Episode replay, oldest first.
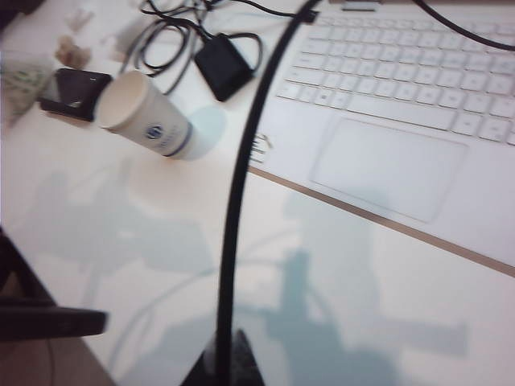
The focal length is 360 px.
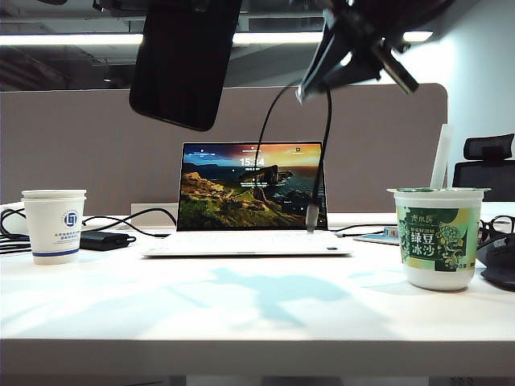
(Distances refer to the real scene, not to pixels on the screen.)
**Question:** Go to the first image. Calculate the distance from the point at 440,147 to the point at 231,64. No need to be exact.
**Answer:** ~26 centimeters

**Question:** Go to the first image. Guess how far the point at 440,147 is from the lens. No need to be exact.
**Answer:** The point at 440,147 sits about 29 centimeters away.

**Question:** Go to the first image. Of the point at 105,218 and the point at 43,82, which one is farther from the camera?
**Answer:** I'd go with the point at 43,82.

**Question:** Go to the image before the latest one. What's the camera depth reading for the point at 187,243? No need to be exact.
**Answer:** It's roughly 39 centimeters from the lens.

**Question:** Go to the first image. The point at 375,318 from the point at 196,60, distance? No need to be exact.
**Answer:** Around 38 centimeters.

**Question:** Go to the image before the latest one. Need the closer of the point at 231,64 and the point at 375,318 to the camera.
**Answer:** That would be the point at 375,318.

